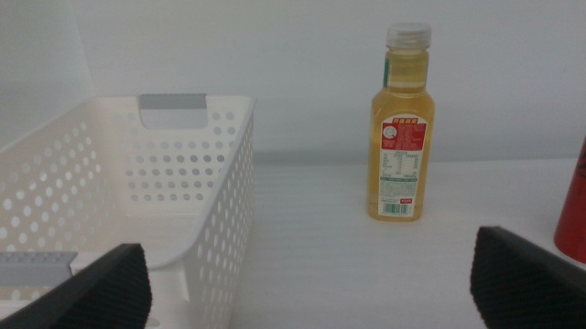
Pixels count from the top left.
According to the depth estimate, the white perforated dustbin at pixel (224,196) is 11.4 inches from the camera.
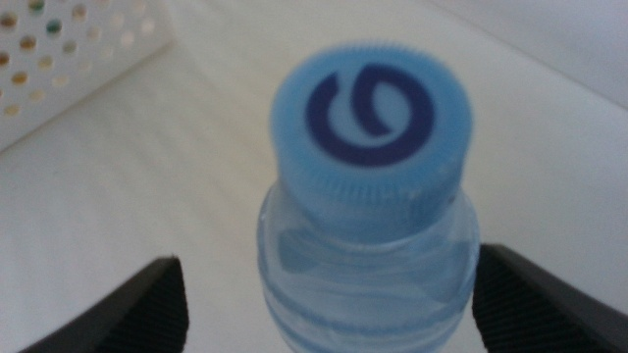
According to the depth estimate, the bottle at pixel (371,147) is 9.2 inches from the camera.
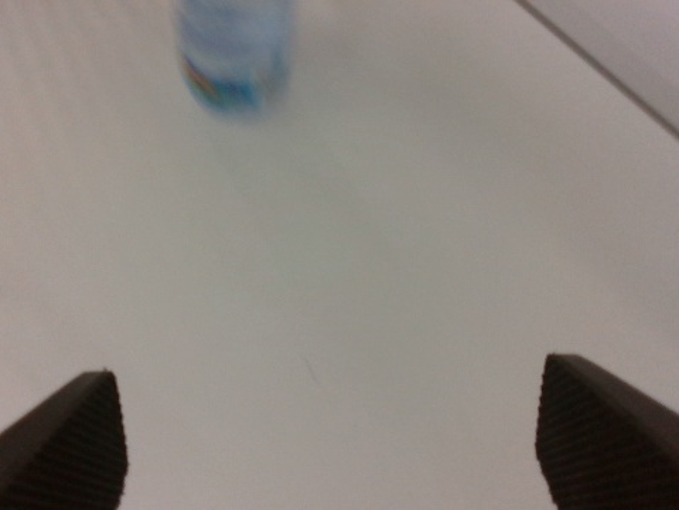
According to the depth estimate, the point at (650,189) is 17.5 inches from the camera.
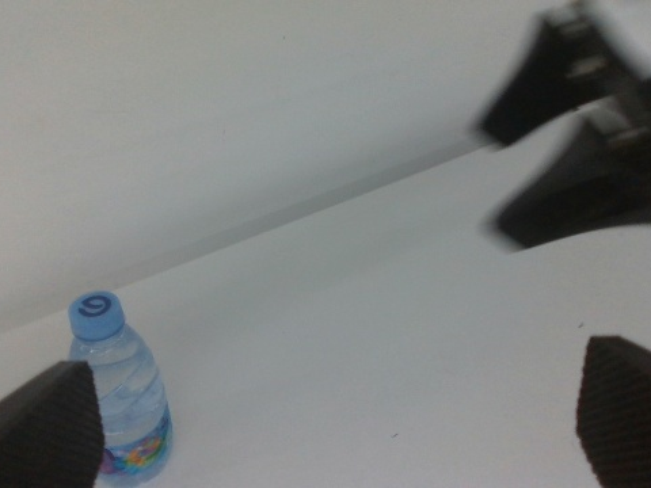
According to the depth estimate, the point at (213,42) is 24.6 inches from the camera.
